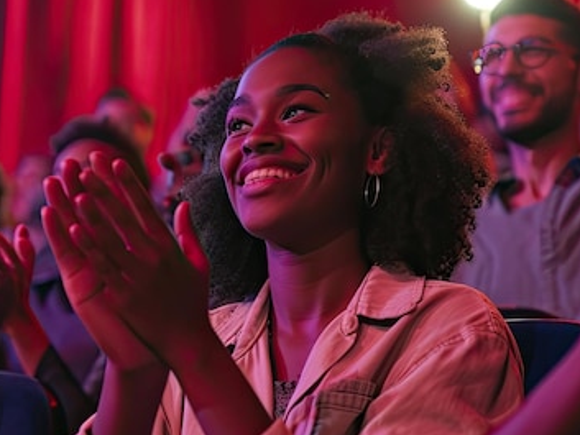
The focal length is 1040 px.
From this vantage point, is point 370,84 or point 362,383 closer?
point 362,383

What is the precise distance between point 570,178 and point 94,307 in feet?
4.52

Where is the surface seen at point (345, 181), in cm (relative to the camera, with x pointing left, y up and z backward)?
(-7, 4, -129)

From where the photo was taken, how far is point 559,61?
2.22 meters

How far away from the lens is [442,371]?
106 cm

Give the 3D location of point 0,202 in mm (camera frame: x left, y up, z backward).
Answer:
(766, 39, -2793)

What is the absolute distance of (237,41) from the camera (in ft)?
10.5

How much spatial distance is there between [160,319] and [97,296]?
0.08m

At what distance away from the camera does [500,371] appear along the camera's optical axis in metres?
1.09

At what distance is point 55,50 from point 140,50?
0.88ft

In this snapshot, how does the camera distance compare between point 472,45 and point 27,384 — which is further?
point 472,45

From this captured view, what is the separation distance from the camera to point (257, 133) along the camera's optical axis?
4.16 ft

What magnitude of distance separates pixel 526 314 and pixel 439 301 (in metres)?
0.42

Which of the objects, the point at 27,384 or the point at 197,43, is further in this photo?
the point at 197,43

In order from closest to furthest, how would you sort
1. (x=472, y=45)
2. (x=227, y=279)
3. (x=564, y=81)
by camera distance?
(x=227, y=279)
(x=564, y=81)
(x=472, y=45)

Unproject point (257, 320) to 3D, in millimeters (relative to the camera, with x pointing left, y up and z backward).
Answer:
(42, -132, -1323)

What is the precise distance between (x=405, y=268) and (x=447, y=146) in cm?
18

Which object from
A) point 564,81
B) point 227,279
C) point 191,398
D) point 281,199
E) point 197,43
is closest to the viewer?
point 191,398

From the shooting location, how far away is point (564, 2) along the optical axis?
7.47 ft

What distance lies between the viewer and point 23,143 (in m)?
3.35

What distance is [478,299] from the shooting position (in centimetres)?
118

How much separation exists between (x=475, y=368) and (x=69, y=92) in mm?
2509

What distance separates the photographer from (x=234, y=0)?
3.23 metres
